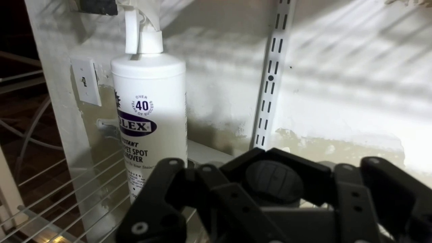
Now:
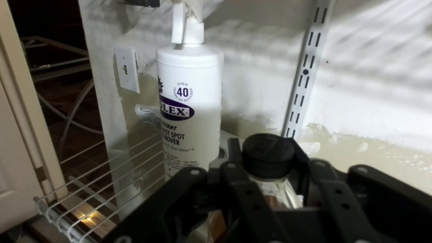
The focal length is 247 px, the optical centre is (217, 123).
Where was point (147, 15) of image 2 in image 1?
[105, 23]
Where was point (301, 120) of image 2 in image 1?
[270, 126]
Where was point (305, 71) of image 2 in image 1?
[271, 77]
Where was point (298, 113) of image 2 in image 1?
[266, 119]
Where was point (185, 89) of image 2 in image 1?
[144, 102]
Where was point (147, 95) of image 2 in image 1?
[110, 108]
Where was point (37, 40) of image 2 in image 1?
out of view
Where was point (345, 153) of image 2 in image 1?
[314, 156]
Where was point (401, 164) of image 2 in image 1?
hidden
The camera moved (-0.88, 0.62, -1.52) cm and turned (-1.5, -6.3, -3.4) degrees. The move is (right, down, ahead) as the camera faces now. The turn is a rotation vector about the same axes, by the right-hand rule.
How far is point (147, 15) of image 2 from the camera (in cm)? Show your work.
Same point in image 1: (105, 23)
Lens distortion: small
With the camera's turn undone = (105, 23) rotated by (1.5, 6.3, 3.4) degrees = (141, 14)
Parallax in x = 141 - 147 = -6 px, too small to triangulate
Estimated depth ≈ 52.3 cm
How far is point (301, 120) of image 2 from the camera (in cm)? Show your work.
Same point in image 1: (270, 126)
Lens distortion: small
With the camera's turn undone = (270, 126) rotated by (1.5, 6.3, 3.4) degrees = (299, 124)
Parallax in y = 124 - 120 = 4 px, too small to triangulate
Estimated depth ≈ 42.0 cm
